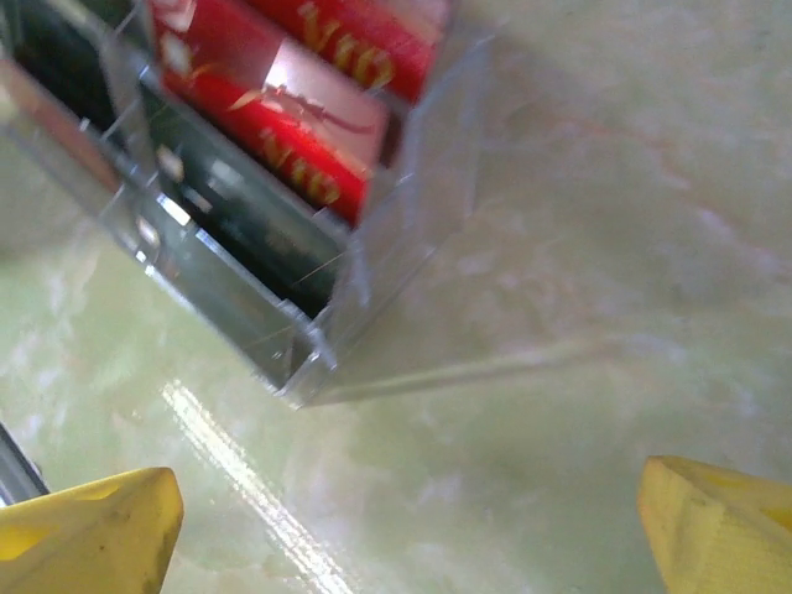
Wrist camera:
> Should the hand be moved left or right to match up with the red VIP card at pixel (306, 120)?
Left.
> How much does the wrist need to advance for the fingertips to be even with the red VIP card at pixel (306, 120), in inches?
About 2.4 inches.
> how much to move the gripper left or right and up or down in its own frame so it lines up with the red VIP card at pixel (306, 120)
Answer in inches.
Left: 1.0 inches / up: 2.4 inches.
